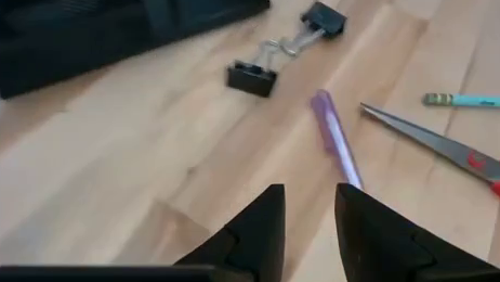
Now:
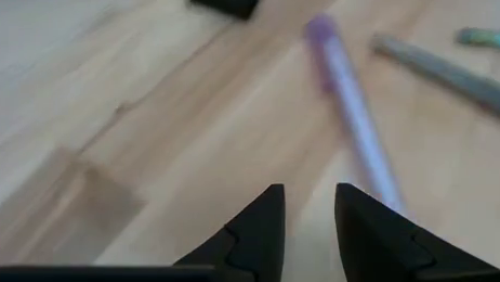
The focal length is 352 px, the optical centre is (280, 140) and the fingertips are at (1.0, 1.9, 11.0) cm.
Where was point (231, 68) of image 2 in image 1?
[260, 137]
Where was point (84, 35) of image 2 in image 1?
[158, 114]
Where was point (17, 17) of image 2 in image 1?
[112, 103]
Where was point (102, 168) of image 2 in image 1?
[185, 214]
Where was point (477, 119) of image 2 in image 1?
[435, 167]
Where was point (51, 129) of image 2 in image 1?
[148, 187]
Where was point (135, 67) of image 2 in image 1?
[196, 138]
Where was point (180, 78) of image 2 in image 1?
[227, 145]
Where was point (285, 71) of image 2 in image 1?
[298, 135]
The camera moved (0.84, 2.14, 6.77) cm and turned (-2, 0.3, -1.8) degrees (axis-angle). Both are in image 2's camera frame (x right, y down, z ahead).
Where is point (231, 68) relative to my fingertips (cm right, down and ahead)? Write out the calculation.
Match in image 1: (260, 137)
Lens distortion: small
Without the rotation = (260, 137) rotated by (2, -0.3, 1.8) degrees = (258, 124)
Parallax in y = 124 - 68 = 56 px
Pixels from centre = 124 - 140 = -16 px
Depth = (focal length * move down - pixels from centre * move ahead) / parallax = (352 * 2.14 - (-16) * 6.77) / 56 = (753.28 - (-108.32)) / 56 = 861.6 / 56 = 15.4 cm
Right of the camera = (x - centre x) * depth / focal length = (231 - 280) * 15.4 / 352 = -2.1 cm
Down from the camera = (y - centre y) * depth / focal length = (68 - 140) * 15.4 / 352 = -3.1 cm
From the fingertips = (right, down, depth) - fingertips = (-2.1, -3.1, 15.4) - (1.0, 1.9, 11.0) = (-3.1, -5.0, 4.4) cm
If I closed now, would that point be between the fingertips? no
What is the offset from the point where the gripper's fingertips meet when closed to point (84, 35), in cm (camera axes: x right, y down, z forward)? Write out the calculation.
Match in image 1: (158, 114)
Lens distortion: small
Without the rotation = (158, 114) rotated by (2, -0.3, 1.8) degrees = (157, 98)
Parallax in x = 157 - 84 = 73 px
Pixels from centre = 157 - 280 = -123 px
Depth = (focal length * move right - pixels from centre * move ahead) / parallax = (352 * 0.84 - (-123) * 6.77) / 73 = (295.68 - (-832.71)) / 73 = 1128.39 / 73 = 15.5 cm
Right of the camera = (x - centre x) * depth / focal length = (84 - 280) * 15.5 / 352 = -8.6 cm
Down from the camera = (y - centre y) * depth / focal length = (35 - 140) * 15.5 / 352 = -4.6 cm
From the fingertips = (right, down, depth) - fingertips = (-8.6, -4.6, 15.5) - (1.0, 1.9, 11.0) = (-9.6, -6.5, 4.5) cm
If I closed now, would that point be between the fingertips? no
